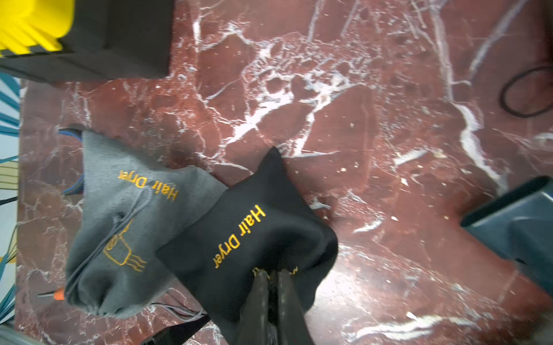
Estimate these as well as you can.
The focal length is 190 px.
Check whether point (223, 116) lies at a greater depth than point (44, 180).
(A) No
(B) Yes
(A) No

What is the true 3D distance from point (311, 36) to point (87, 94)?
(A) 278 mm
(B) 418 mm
(B) 418 mm

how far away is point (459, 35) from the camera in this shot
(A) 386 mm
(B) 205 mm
(B) 205 mm

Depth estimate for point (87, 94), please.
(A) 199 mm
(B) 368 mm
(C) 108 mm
(B) 368 mm

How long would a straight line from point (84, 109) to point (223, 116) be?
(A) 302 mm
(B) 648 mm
(A) 302 mm

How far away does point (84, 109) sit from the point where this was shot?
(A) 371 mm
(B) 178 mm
(A) 371 mm

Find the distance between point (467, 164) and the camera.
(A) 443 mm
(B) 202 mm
(B) 202 mm

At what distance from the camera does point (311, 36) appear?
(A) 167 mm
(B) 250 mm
(B) 250 mm

